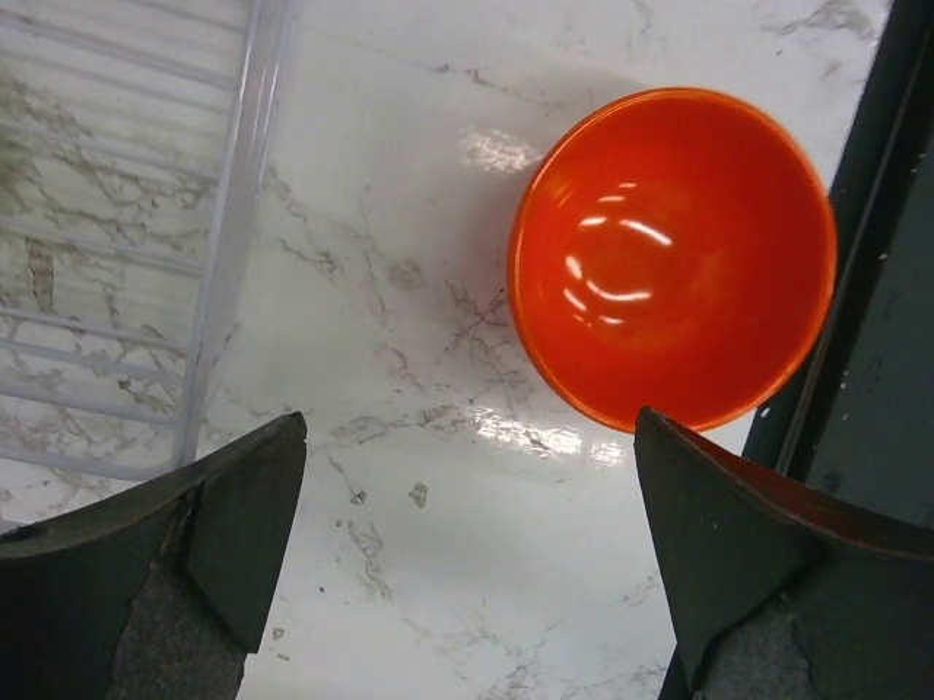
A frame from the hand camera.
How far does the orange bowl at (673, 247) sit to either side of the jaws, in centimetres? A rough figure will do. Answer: Right by 8cm
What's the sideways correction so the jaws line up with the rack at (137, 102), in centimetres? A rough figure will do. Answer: Left by 12cm
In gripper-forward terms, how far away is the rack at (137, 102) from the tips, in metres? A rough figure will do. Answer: 0.12m
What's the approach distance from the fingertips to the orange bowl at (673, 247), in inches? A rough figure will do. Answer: 4in
